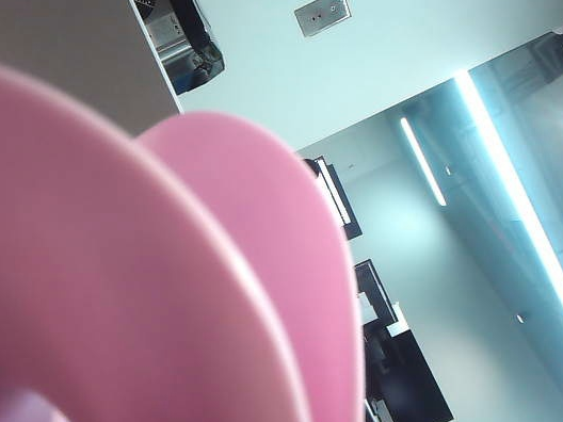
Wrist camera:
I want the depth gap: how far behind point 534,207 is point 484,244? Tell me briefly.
Looks like 1.13 m.
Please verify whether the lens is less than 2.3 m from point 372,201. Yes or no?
no
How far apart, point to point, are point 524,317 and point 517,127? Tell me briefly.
Best guess: 1.89 m.
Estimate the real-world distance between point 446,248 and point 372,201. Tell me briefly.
approx 0.92 m
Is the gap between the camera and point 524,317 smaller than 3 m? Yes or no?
no
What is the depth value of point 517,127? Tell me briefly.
3.56 m or so.
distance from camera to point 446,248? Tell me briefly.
Around 4.92 m.
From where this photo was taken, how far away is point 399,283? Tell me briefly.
Approximately 4.89 m.
